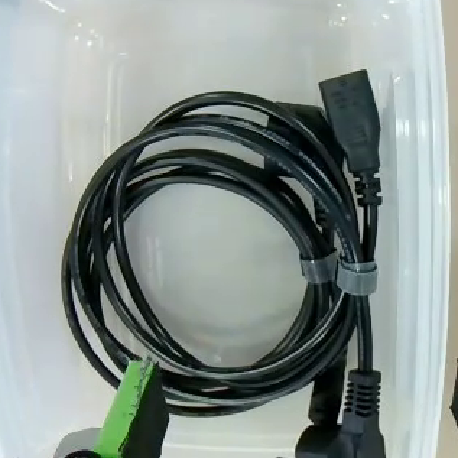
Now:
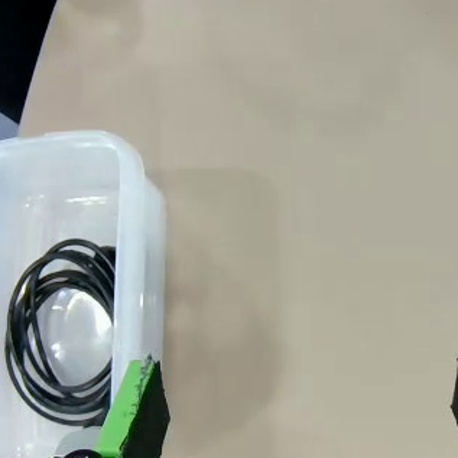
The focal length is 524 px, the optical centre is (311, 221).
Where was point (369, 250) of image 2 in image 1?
out of view
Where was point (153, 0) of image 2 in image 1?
out of view
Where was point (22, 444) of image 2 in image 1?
hidden
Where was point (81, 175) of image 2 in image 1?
out of view
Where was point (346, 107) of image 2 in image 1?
out of view
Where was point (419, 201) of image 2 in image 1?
out of view
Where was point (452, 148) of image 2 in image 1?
out of view
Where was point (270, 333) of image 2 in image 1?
out of view
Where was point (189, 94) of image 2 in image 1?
out of view
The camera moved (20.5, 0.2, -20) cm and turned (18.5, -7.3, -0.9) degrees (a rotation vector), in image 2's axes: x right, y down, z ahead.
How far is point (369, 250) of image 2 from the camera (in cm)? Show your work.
Same point in image 1: out of view, so can't triangulate
Depth ≈ 45.9 cm
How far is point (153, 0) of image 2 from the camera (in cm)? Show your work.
Same point in image 1: out of view, so can't triangulate
Depth ≈ 55.3 cm
